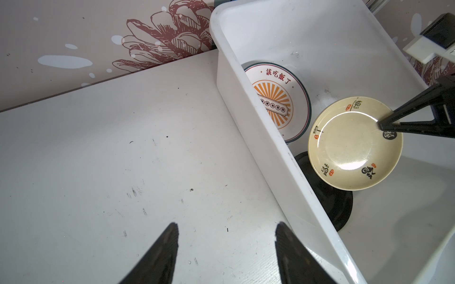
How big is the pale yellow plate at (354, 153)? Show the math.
True span ≈ 15.1 cm
Opposite edges: (335, 102), (373, 185)
Span in the image = √((373 − 335)² + (185 − 102)²) = 91 px
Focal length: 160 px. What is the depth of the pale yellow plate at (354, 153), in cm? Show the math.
Distance = focal length × true span / span in the image = 160 × 15.1 / 91 = 26.5 cm
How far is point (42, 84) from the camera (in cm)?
28.2
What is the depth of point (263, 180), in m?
0.329
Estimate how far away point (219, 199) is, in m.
0.303
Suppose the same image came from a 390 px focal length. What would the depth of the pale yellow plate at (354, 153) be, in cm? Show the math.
Distance = focal length × true span / span in the image = 390 × 15.1 / 91 = 64.7 cm
